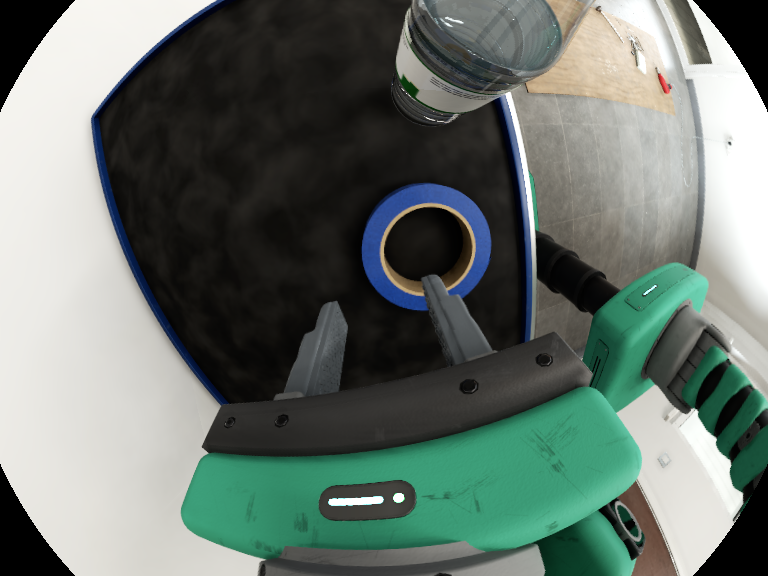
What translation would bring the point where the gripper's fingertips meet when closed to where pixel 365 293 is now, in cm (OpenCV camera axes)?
(-1.7, -0.4, 9.8)

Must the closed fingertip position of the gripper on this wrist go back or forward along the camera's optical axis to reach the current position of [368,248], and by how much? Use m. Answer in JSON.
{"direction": "forward", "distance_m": 0.052}

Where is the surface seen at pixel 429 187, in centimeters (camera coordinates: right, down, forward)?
(3.5, -7.8, 18.4)

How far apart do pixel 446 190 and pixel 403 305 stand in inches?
4.20

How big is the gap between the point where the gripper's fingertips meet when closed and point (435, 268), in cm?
10.6

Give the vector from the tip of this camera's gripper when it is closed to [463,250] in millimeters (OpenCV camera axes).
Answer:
(75, -44, 77)

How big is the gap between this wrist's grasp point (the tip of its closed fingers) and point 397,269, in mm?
93

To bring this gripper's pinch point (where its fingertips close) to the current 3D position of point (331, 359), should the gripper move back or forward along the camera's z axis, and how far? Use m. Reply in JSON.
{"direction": "back", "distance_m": 0.041}

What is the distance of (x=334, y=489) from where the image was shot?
3.8cm

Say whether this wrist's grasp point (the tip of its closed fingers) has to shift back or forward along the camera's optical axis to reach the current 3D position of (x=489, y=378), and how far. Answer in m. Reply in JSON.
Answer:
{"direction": "back", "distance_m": 0.097}

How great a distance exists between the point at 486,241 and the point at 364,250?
105mm

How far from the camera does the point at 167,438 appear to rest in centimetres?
19.6

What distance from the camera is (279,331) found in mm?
267

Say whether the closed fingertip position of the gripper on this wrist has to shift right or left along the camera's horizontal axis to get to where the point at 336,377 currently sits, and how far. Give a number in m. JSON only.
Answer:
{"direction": "left", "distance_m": 0.021}

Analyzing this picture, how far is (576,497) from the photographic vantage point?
0.076 feet

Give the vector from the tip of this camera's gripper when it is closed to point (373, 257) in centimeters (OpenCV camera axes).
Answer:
(-0.8, -3.4, 5.5)

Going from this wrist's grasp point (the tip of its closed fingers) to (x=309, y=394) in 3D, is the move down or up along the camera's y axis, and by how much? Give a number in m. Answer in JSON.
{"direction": "down", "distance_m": 0.030}

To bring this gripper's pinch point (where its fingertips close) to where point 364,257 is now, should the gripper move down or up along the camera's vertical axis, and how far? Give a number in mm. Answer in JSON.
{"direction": "up", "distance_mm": 34}

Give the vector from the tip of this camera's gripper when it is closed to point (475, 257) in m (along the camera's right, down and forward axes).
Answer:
(0.080, -0.036, 0.059)

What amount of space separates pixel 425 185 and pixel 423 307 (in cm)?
10.8
